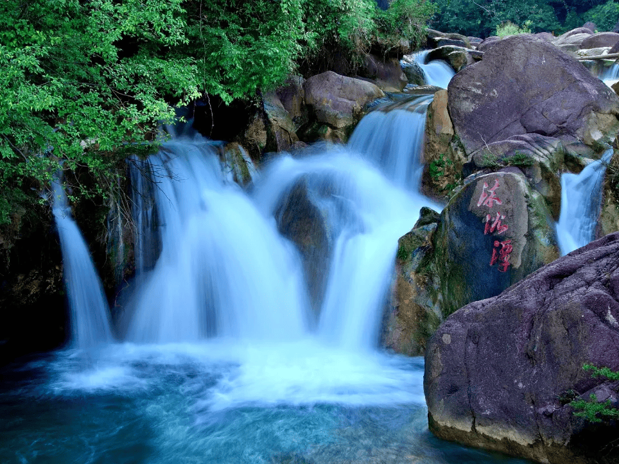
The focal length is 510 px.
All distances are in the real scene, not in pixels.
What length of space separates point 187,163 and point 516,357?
7.55 metres

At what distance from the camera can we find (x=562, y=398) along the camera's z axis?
3875 mm

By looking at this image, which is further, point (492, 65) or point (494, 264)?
point (492, 65)

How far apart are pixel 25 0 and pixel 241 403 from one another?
5.38 meters

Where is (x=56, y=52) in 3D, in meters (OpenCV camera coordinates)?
(-3.20, -2.27, 6.38)

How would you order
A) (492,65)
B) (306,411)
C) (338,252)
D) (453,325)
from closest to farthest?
(453,325), (306,411), (338,252), (492,65)

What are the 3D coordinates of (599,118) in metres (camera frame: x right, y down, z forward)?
(5.25, -2.06, 9.29)

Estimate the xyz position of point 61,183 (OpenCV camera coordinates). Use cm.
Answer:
(-403, -78, 819)

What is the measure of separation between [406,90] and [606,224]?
952 centimetres

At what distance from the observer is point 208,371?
707 cm

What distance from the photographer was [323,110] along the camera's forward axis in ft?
39.7

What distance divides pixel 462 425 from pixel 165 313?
5643mm

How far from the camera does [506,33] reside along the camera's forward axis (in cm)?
2707

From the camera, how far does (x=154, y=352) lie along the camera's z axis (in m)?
7.91

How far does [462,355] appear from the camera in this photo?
4.48 m

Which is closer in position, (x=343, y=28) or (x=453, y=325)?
(x=453, y=325)

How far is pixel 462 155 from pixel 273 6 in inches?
183

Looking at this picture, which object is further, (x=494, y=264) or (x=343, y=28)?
(x=343, y=28)

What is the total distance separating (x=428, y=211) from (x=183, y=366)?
4269 mm

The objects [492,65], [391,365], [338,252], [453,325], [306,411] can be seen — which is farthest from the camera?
[492,65]

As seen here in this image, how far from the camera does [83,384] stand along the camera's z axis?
671 cm

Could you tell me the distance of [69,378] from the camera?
6943 millimetres

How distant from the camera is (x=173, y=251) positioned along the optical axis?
896 cm
